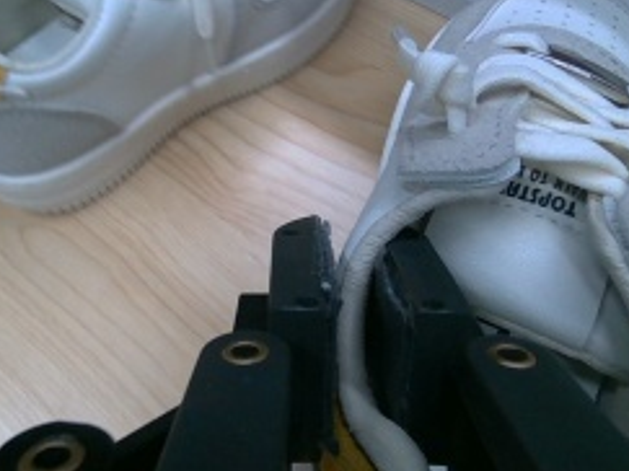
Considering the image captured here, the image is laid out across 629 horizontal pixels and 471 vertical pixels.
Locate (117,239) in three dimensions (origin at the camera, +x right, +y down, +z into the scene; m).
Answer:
(-0.066, 0.001, 0.186)

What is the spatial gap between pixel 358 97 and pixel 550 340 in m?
0.139

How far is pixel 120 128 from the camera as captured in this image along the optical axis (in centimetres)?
17.6

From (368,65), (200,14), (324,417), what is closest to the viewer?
(324,417)

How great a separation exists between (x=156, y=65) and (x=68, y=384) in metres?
0.099

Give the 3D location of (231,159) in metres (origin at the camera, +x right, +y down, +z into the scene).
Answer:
(-0.030, -0.027, 0.199)

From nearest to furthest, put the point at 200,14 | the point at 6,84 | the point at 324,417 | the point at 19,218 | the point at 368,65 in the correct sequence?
the point at 324,417
the point at 6,84
the point at 200,14
the point at 19,218
the point at 368,65

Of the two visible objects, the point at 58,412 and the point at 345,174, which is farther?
the point at 345,174

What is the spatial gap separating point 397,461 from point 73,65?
5.11 inches

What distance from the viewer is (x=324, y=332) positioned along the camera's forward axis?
79 mm

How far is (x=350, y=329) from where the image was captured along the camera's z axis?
9.2cm

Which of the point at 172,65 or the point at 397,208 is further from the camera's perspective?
the point at 172,65

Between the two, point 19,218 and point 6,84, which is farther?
point 19,218

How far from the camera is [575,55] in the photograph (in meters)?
0.108

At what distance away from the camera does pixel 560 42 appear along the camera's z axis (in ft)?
0.362

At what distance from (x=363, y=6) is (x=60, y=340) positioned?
0.561 feet

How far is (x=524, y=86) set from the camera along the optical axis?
99 millimetres

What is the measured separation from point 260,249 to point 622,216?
115 millimetres

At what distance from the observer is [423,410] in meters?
0.080

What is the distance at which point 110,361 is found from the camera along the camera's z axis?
0.551 feet

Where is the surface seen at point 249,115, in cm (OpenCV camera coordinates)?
(-2.4, -4.4, 20.8)

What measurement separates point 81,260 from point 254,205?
0.060 meters

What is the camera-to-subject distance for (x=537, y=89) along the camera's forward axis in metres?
0.098
